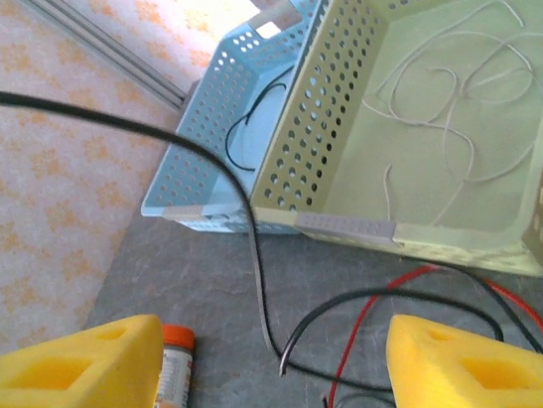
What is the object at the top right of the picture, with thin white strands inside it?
A pale green plastic basket
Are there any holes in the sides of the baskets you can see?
Yes, there are holes.
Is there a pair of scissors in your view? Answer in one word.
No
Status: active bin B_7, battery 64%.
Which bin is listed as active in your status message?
Bin B_7
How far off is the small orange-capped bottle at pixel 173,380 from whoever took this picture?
The small orange-capped bottle at pixel 173,380 is at a depth of 37.3 centimeters.
